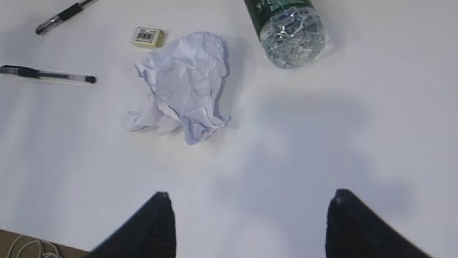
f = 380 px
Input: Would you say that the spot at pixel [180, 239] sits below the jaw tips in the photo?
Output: Yes.
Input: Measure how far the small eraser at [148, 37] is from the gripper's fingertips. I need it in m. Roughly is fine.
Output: Something like 0.36 m.
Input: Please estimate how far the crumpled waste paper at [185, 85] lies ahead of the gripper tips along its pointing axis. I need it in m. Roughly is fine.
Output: 0.24 m or so.
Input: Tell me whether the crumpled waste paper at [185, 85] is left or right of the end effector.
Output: Looks like left.
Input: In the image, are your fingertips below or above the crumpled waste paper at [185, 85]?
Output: The fingertips appear below the crumpled waste paper at [185, 85] in the image.
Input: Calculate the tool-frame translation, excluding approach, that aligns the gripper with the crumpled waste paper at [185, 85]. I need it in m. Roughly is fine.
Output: It's 0.05 m left and 0.04 m down in the gripper's frame.
